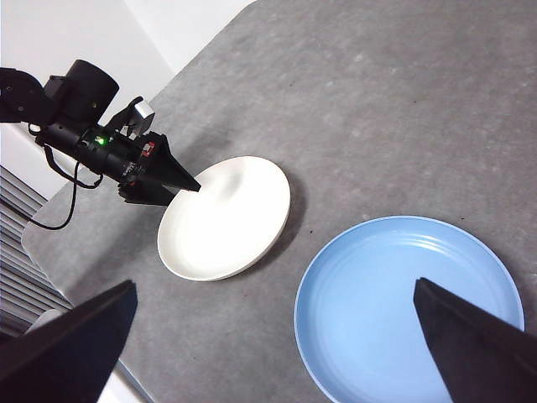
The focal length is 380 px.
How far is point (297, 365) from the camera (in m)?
0.37
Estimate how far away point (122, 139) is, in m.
0.46
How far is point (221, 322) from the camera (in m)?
0.44
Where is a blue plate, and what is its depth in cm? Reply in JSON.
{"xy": [361, 340], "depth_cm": 35.9}
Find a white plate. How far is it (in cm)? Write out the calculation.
Position in the image: (216, 230)
Edges: (170, 270), (280, 169)
Apparent size = √((280 - 170)² + (270 - 169)²) = 149 px
True size ≈ 19.2 cm
Depth = focal length × true size / apparent size = 380 × 19.2 / 149 = 49.0 cm
